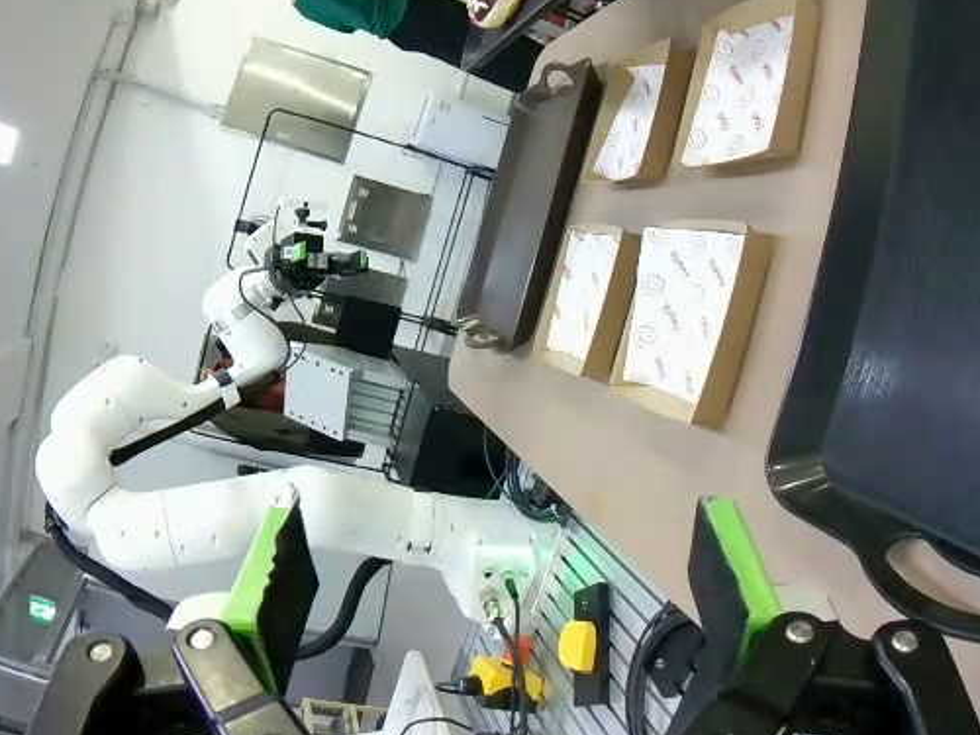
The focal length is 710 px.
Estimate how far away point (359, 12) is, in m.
2.626
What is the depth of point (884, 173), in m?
0.371
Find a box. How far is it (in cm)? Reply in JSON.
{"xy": [671, 298], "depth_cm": 55.7}
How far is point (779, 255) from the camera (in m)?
0.464
